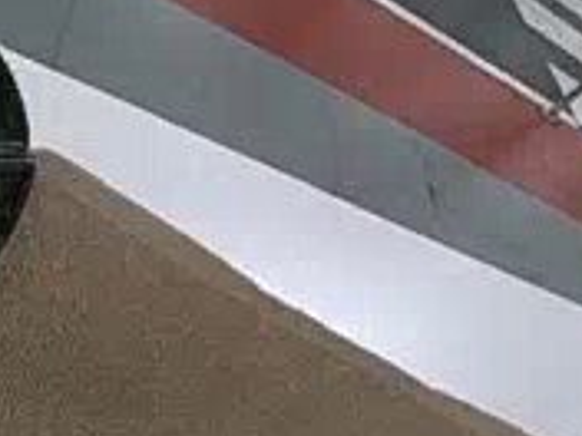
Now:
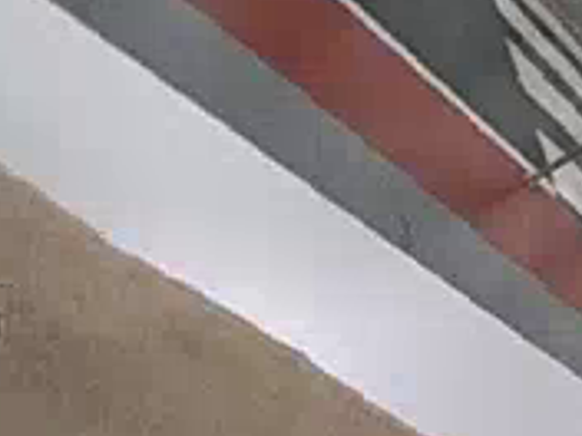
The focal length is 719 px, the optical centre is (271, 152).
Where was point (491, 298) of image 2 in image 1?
[527, 243]
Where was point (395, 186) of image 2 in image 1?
[411, 147]
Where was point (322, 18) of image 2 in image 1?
out of view
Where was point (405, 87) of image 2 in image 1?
[405, 45]
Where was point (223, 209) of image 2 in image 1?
[187, 224]
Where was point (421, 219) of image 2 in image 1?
[443, 176]
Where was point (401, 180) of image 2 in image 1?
[416, 139]
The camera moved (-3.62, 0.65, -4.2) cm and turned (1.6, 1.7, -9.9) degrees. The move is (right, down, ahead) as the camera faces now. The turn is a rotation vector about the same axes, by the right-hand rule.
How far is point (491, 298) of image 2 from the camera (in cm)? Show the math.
Match in image 1: (527, 243)
Lens distortion: small
Without the rotation = (527, 243) rotated by (-1.6, -1.7, 9.9) degrees = (483, 303)
Parallax in x = 483 - 491 = -8 px, too small to triangulate
Estimated depth: about 256.0 cm
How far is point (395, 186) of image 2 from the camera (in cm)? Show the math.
Match in image 1: (411, 147)
Lens distortion: small
Without the rotation = (411, 147) rotated by (-1.6, -1.7, 9.9) degrees = (386, 189)
Parallax in x = 386 - 395 = -9 px, too small to triangulate
Estimated depth: about 249.5 cm
